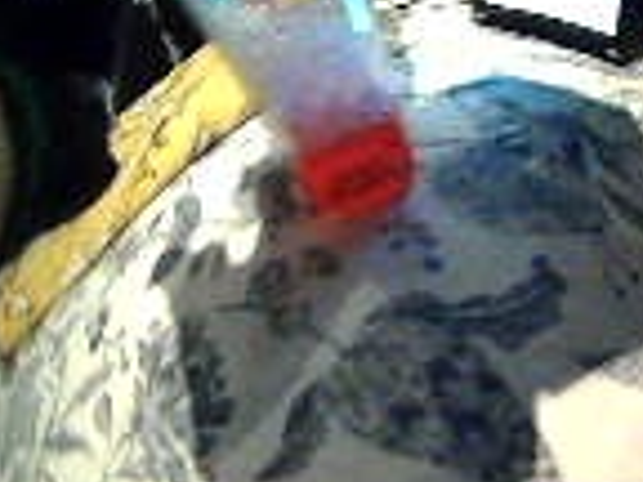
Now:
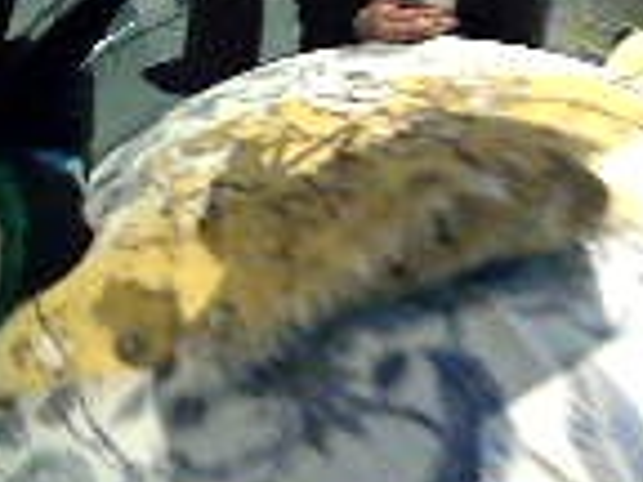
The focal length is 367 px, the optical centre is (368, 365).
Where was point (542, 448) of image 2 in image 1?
[209, 217]
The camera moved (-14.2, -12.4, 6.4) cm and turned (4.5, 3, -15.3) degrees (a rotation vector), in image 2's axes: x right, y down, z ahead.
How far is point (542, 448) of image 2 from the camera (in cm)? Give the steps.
In image 1: (209, 217)
Lens distortion: too large to triangulate
Depth ~ 12.5 cm
